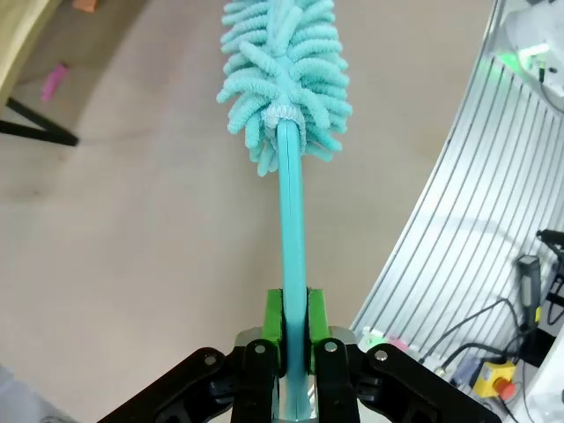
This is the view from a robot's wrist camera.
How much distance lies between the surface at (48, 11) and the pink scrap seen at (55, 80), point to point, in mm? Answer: 132
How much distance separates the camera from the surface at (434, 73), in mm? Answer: 346
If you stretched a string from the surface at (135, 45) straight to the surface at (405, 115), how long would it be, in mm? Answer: 335
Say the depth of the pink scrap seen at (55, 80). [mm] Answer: 308
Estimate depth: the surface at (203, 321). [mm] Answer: 351
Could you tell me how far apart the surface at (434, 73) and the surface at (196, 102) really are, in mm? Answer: 293
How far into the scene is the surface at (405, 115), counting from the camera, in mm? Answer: 348
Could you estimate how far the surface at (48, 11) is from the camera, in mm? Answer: 294
